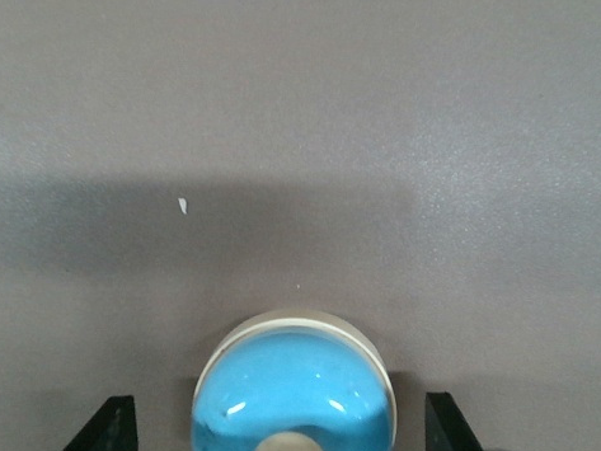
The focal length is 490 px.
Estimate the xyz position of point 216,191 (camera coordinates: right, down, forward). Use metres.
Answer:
(-0.027, -0.011, 0.162)

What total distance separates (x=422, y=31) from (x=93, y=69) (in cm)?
10.8

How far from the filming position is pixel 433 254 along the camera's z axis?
160mm

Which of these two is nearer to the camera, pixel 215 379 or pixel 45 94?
pixel 215 379

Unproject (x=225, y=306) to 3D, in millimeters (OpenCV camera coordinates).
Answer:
(-25, 27, 164)

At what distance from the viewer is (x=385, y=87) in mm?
158

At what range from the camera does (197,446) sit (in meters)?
0.13

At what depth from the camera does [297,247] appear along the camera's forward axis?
0.16m

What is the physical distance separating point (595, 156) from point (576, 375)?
73 millimetres

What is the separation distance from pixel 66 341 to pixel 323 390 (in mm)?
92

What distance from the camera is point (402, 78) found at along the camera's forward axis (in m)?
0.16

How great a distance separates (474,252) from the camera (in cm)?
16.0

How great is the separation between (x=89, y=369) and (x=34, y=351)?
19 mm

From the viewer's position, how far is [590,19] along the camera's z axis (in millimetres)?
155

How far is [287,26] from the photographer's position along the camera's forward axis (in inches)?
6.23

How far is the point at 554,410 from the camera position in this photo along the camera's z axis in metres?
0.16

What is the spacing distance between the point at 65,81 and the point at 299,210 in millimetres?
87

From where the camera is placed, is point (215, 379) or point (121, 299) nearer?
point (215, 379)

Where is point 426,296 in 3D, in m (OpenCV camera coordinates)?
(0.041, 0.023, 0.161)

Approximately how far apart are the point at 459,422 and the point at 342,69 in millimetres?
111

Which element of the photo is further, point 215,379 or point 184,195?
point 184,195
